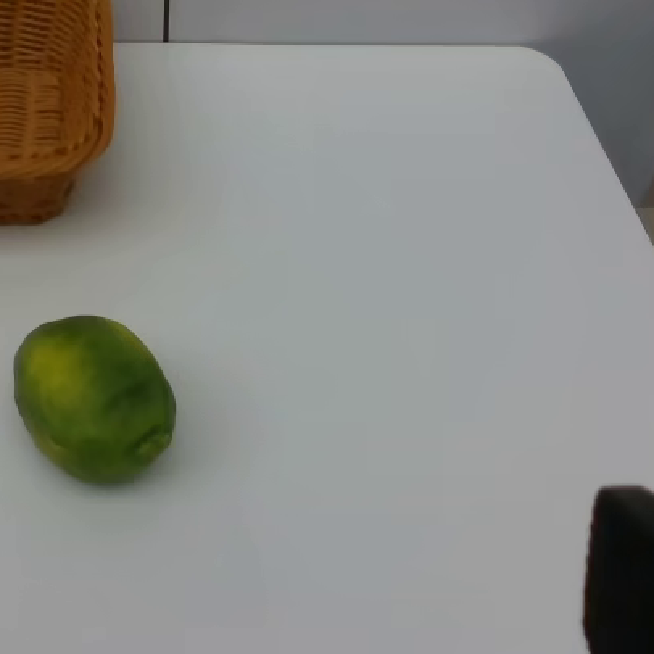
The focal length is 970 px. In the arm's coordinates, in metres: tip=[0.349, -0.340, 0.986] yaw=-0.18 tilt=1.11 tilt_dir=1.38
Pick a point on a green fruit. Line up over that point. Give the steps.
Green fruit: pixel (94, 397)
Where the gripper would land: below the picture
Error right in the picture ≈ -0.036 m
Error up in the picture ≈ 0.173 m
Picture right, in the arm's axes = (cos(yaw), sin(yaw)) = (cos(-0.18), sin(-0.18)) = (0.984, -0.179)
Picture up, in the arm's axes = (-sin(yaw), cos(yaw)) = (0.179, 0.984)
Move = error right × picture right + error up × picture up = -0.036 × (0.984, -0.179) + 0.173 × (0.179, 0.984) = (-0.004, 0.177) m
Target = tip + move = (0.349, -0.340) + (-0.004, 0.177) = (0.345, -0.163) m
Distance to move = √((-0.004)² + 0.177²) = 0.177 m
Lined up before the move (within 0.02 m)? 0.177 ≥ 0.02, so no
